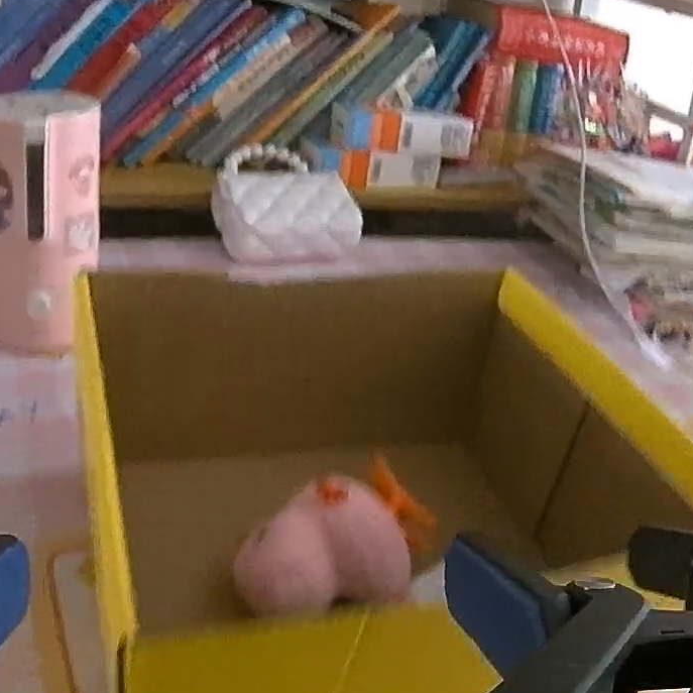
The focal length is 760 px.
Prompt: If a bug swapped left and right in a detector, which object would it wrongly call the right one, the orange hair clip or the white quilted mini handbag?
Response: the white quilted mini handbag

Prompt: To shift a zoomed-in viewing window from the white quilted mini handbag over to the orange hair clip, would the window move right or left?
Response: right

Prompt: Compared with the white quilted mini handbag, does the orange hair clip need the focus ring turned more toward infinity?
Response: no

